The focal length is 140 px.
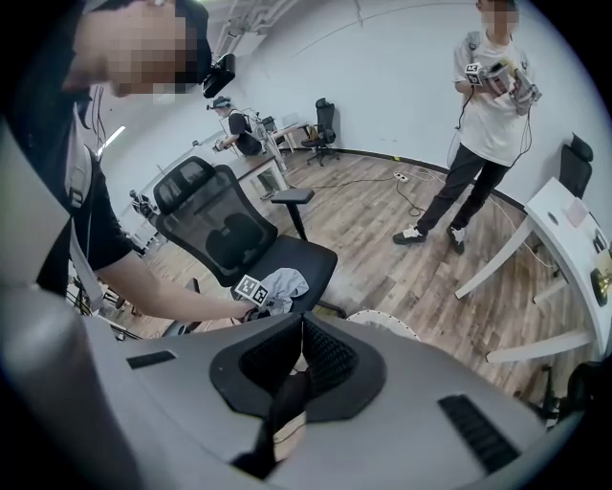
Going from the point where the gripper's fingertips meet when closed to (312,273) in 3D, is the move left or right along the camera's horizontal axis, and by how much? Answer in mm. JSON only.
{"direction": "right", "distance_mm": 46}

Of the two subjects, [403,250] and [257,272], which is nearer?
[257,272]

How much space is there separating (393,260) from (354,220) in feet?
1.92

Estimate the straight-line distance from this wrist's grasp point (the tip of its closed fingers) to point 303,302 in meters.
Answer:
0.52

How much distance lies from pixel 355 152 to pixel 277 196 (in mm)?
2771

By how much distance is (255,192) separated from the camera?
2.62 meters

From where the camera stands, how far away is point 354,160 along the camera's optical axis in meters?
2.38

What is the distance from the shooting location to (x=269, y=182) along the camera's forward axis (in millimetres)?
2250

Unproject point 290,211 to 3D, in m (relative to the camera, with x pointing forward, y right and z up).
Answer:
(0.710, -0.068, 0.169)

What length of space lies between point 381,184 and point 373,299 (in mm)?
1517

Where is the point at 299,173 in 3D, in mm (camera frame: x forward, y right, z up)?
(2671, -80, 1417)

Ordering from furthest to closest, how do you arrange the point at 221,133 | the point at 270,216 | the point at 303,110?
the point at 221,133 → the point at 303,110 → the point at 270,216

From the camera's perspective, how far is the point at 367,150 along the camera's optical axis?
2301 millimetres

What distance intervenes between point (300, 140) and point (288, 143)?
20.04 inches

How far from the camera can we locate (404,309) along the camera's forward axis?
79.2cm

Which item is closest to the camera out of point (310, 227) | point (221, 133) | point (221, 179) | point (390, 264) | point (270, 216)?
point (221, 179)

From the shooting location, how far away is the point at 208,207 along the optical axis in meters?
0.73

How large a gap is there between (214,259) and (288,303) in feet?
1.70

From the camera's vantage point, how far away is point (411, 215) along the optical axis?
1.23 meters

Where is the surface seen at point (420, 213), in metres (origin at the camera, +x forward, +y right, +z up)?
(1.213, 1.173, 0.321)

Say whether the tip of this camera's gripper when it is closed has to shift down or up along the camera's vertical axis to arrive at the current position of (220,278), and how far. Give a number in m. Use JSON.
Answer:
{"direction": "down", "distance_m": 0.142}

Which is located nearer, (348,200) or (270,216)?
(348,200)

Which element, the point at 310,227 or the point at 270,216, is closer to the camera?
the point at 310,227

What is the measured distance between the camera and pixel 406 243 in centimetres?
106.0

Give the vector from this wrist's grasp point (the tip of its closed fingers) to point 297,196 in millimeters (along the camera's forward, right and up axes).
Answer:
(451, -17, 248)

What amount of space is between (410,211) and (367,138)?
1784 mm

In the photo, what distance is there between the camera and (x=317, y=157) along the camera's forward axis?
9.395ft
